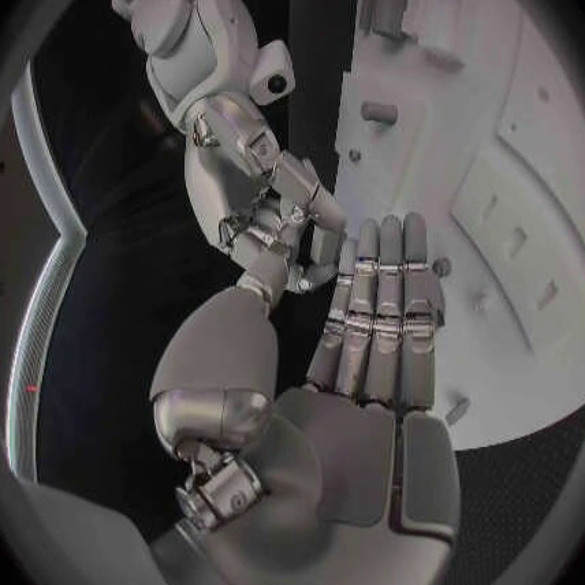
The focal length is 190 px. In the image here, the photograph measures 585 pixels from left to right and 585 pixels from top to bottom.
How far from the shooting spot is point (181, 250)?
860 millimetres

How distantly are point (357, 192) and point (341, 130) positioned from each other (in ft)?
0.265

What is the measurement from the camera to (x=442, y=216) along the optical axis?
12.7 centimetres

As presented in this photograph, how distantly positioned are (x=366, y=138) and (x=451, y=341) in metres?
0.205

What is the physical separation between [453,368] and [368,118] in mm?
212

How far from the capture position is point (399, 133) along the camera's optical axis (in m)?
0.135

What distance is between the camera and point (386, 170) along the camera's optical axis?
0.171 metres

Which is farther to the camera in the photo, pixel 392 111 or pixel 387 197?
pixel 387 197

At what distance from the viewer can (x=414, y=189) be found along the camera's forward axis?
0.150 meters

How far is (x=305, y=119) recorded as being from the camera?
15.33 inches

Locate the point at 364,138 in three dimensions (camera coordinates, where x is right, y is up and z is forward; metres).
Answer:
(0.088, 0.152, 0.188)

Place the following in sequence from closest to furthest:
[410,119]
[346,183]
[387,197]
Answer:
[410,119] → [387,197] → [346,183]

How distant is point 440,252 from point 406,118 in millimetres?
106

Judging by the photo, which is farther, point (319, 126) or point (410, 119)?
point (319, 126)

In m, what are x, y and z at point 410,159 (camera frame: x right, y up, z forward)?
(0.117, 0.105, 0.143)

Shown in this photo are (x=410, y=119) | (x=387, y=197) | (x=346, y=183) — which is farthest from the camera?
(x=346, y=183)

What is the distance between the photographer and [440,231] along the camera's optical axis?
0.435 ft

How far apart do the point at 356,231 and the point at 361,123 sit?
0.126 metres

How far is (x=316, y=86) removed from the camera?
0.286 m

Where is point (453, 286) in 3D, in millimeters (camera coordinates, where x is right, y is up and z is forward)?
(146, 3, 131)

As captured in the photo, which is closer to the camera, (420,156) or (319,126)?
(420,156)

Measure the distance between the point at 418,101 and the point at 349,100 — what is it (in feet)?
0.375

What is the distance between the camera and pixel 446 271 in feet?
0.428
